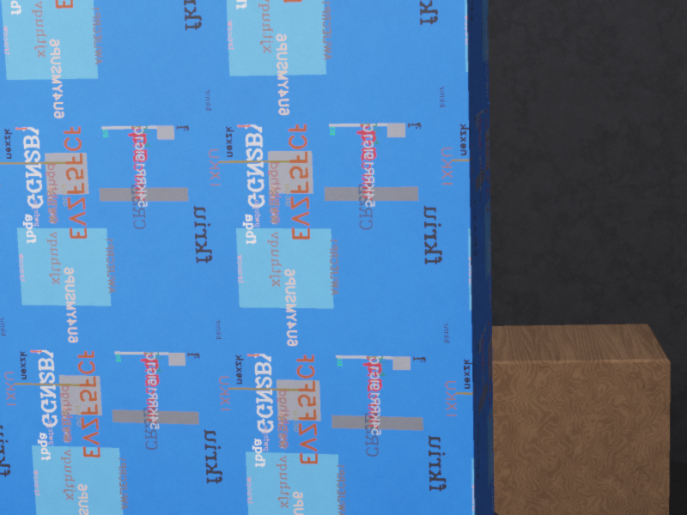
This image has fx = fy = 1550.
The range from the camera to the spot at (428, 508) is 40 cm.
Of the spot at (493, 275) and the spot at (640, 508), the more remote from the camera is the spot at (493, 275).
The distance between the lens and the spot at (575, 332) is 267 cm.
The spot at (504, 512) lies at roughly 254 cm from the camera.
